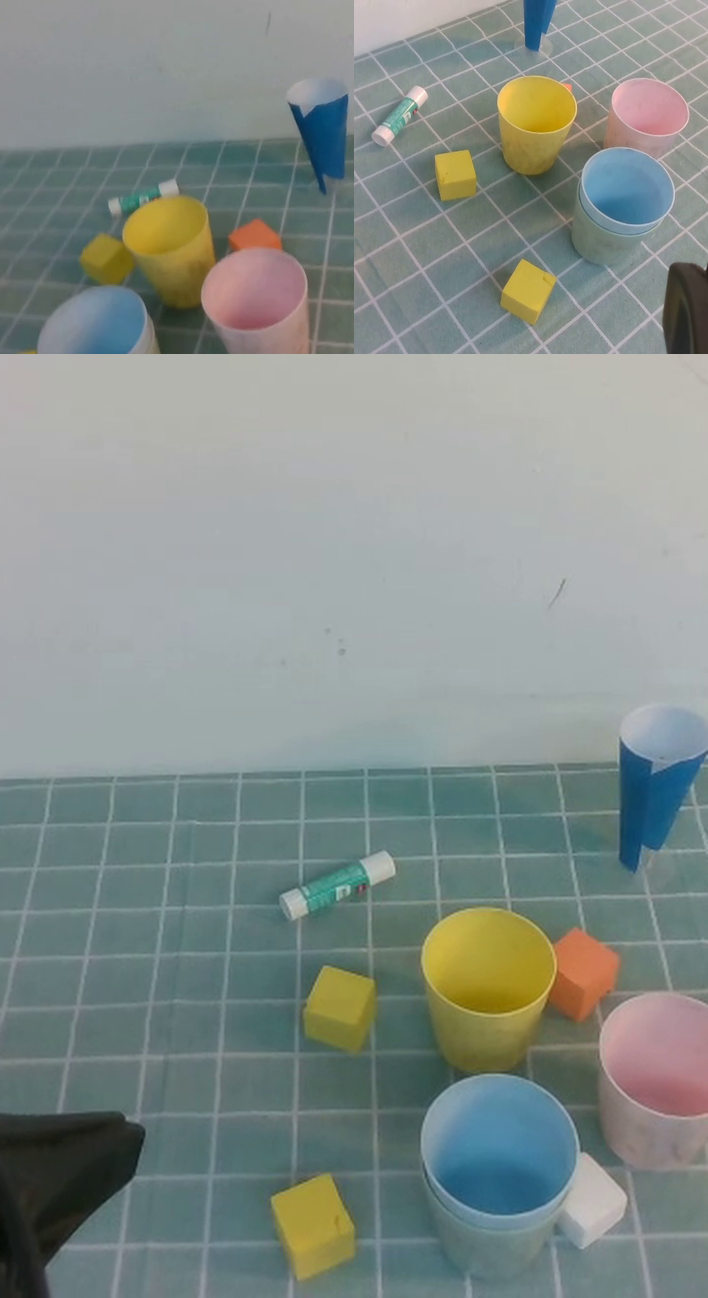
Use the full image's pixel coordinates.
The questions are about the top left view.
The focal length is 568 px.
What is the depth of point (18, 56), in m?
0.745
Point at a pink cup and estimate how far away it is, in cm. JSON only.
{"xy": [255, 296], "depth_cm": 47.1}
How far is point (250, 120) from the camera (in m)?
0.714
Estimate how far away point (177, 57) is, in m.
0.684
